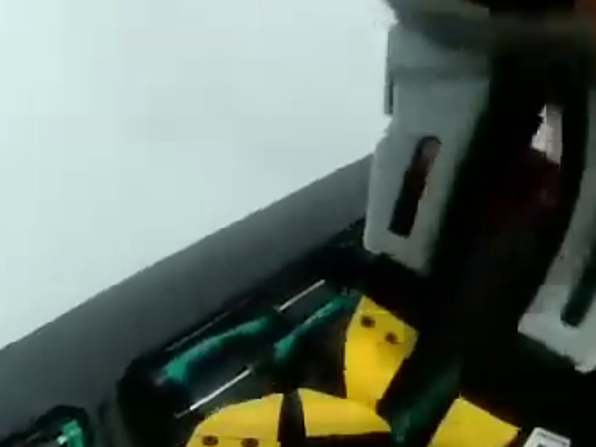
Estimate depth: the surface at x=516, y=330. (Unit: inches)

Around 2.9 inches.

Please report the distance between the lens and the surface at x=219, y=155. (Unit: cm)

Estimated at 42.3 centimeters.

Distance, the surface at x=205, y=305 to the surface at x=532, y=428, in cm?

It's about 21.6 centimeters.

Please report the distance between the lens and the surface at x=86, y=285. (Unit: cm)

That's 36.2 centimeters.

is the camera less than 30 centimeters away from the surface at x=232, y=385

yep

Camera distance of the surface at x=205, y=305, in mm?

Roughly 256 millimeters.

